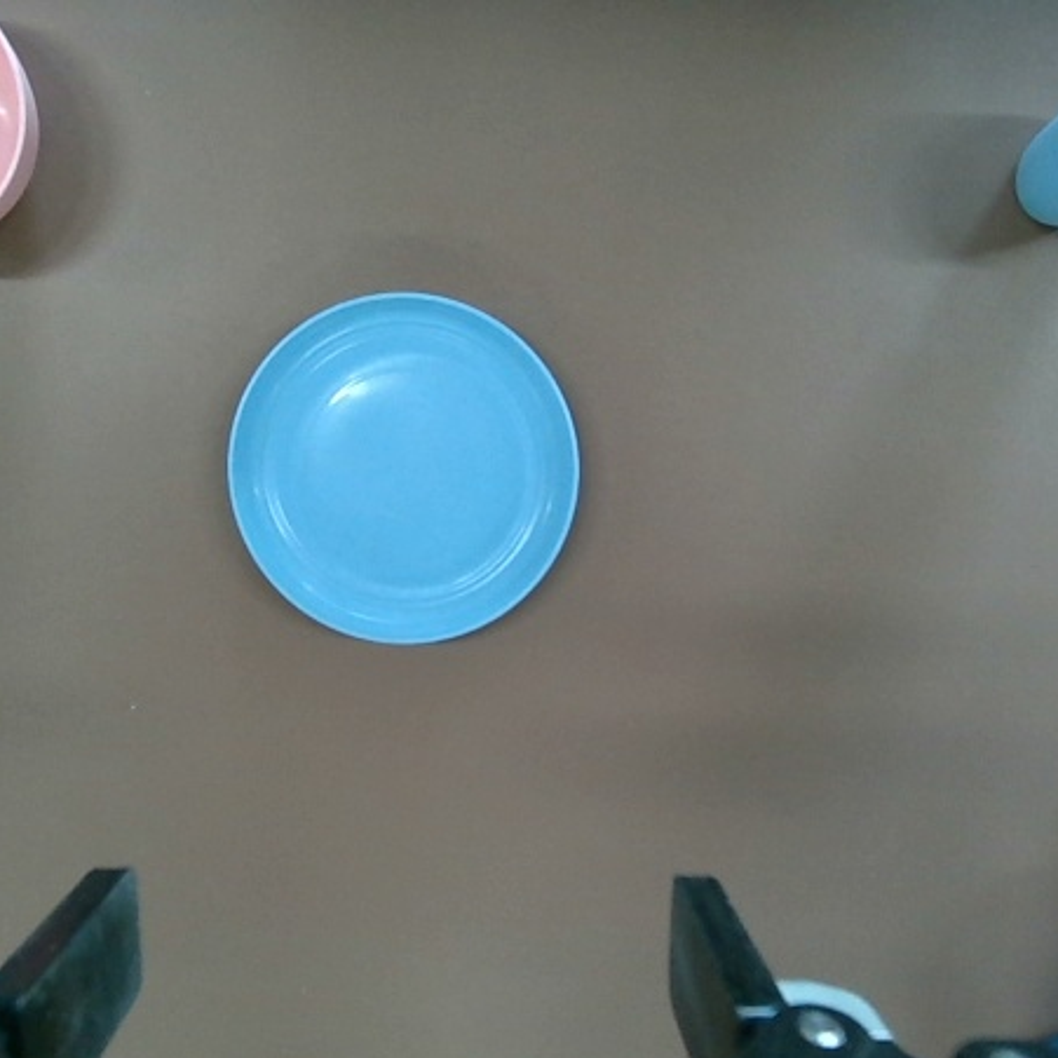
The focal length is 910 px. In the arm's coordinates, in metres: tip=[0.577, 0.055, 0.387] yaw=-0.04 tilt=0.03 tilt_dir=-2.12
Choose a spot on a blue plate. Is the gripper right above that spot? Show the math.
Blue plate: pixel (402, 456)
Where the gripper would land: (457, 575)
Error right in the picture ≈ -0.032 m
Error up in the picture ≈ 0.071 m
Picture right, in the arm's axes = (cos(yaw), sin(yaw)) = (cos(-0.04), sin(-0.04)) = (0.999, -0.040)
Picture up, in the arm's axes = (-sin(yaw), cos(yaw)) = (0.040, 0.999)
Move = error right × picture right + error up × picture up = -0.032 × (0.999, -0.040) + 0.071 × (0.040, 0.999) = (-0.029, 0.072) m
Goal = tip + move = (0.577, 0.055) + (-0.029, 0.072) = (0.548, 0.127) m
Length of the move = √((-0.029)² + 0.072²) = 0.078 m
Lined up (within 0.02 m)? 0.078 ≥ 0.02, so no
